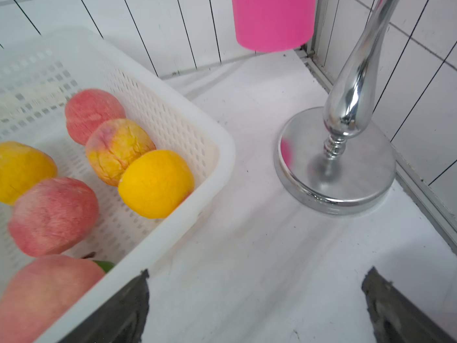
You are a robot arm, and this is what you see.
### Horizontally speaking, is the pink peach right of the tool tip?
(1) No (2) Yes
1

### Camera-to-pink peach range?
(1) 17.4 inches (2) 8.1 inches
2

